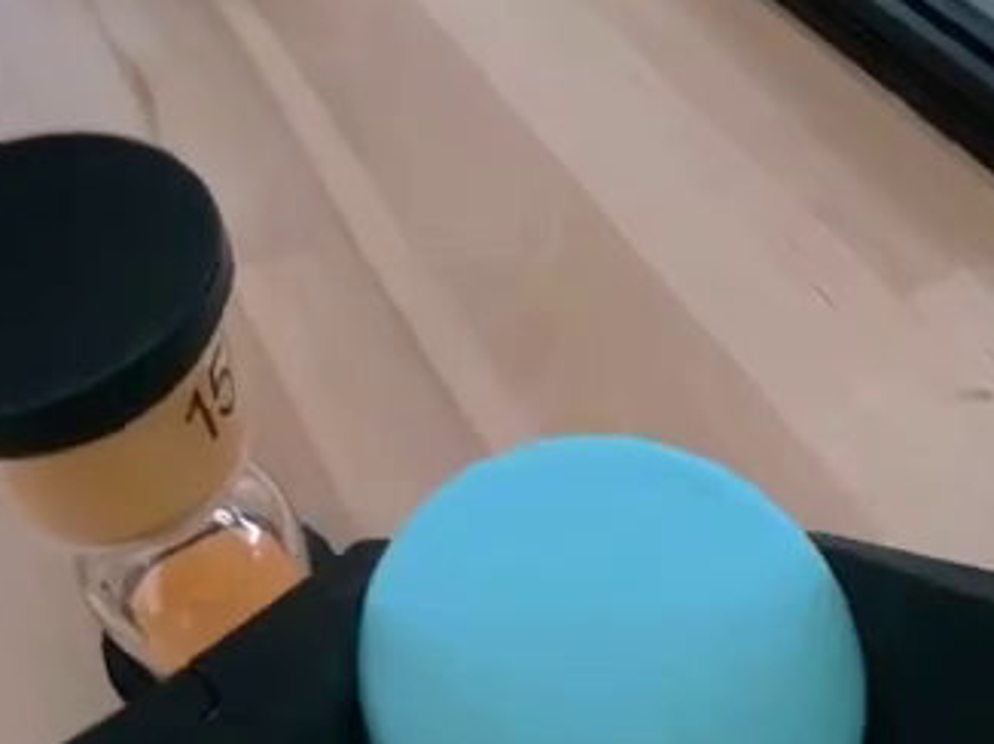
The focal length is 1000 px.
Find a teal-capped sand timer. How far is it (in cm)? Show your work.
Position in the image: (605, 672)
Opposite edges: (361, 702), (864, 702)
Span in the image = 864 - 361 = 503 px
Actual span ≈ 4.2 cm
Distance from the camera = focal length · actual span / span in the image = 1000 · 4.2 / 503 = 8.3 cm
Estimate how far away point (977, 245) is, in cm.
24.9
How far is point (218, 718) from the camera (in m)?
0.065
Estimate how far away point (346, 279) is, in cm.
24.7
